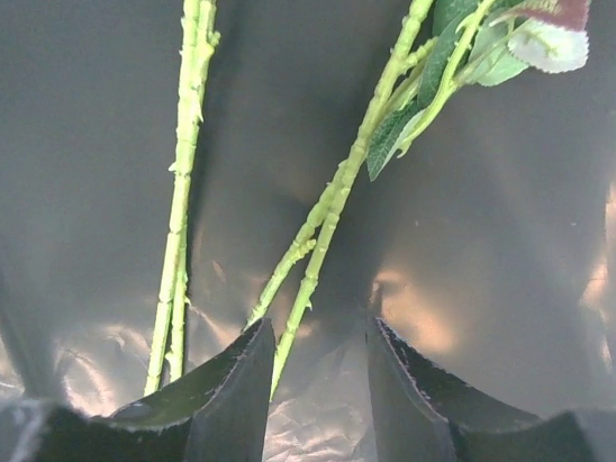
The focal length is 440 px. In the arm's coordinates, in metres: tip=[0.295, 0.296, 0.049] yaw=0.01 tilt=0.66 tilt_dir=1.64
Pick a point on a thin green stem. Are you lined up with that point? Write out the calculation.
Thin green stem: at (311, 274)
Where the gripper would land, going straight down: (324, 299)
Offset right in the image: about -0.005 m
Offset up in the image: about 0.011 m
Image right, in the arm's axes = (cos(yaw), sin(yaw)) = (cos(0.01), sin(0.01)) = (1.000, 0.010)
Image up, in the arm's axes = (-sin(yaw), cos(yaw)) = (-0.010, 1.000)
Move = offset right * image right + offset up * image up = -0.005 * (1.000, 0.010) + 0.011 * (-0.010, 1.000) = (-0.005, 0.011) m
Goal = tip + move = (0.295, 0.296) + (-0.005, 0.011) = (0.290, 0.307) m
Length of the move = sqrt((-0.005)^2 + 0.011^2) = 0.012 m
Lined up (within 0.02 m)? 0.012 < 0.02, so yes
